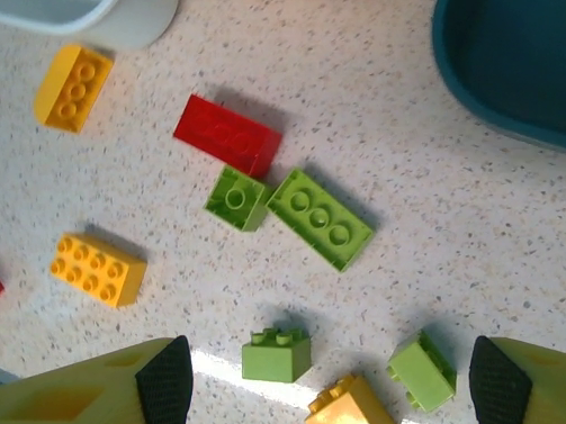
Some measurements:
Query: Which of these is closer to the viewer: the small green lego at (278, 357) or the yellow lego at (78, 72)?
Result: small green lego
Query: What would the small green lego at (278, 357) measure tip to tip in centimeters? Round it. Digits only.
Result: 4
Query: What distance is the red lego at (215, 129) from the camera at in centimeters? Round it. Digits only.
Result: 28
